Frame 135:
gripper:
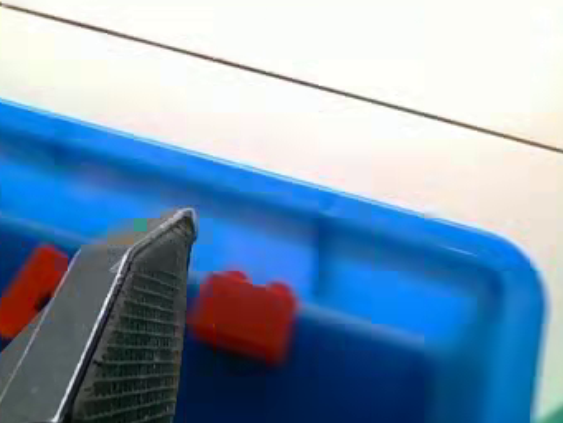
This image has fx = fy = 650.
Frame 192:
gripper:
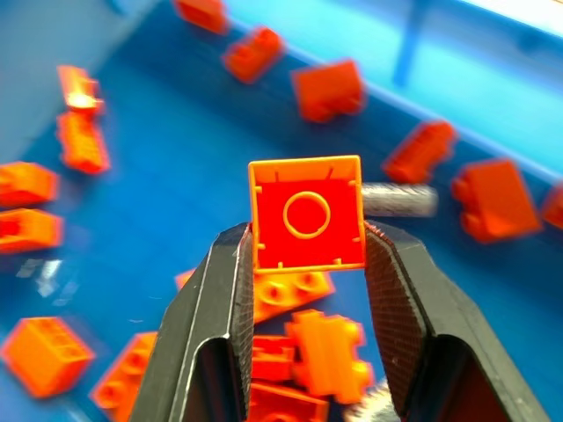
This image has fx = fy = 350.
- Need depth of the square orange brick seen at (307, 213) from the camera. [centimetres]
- Maybe 10.0 centimetres.
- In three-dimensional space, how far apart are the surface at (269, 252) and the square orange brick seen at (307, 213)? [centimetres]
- Around 1.6 centimetres.
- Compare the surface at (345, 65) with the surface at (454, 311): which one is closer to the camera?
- The surface at (454, 311), by the look of it.
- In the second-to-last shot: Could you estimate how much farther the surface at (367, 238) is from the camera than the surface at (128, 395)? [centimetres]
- My estimate is 9.6 centimetres.
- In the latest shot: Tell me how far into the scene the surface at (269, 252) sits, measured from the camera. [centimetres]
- Estimated at 10.0 centimetres.
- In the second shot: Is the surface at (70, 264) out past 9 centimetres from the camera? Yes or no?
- yes
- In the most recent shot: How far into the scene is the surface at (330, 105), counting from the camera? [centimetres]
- Somewhere near 17.1 centimetres.
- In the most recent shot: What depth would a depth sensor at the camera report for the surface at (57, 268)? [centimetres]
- Estimated at 17.8 centimetres.
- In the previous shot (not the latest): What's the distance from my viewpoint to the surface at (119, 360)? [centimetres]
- Somewhere near 6.9 centimetres.
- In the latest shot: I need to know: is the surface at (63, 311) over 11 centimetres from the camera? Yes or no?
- yes
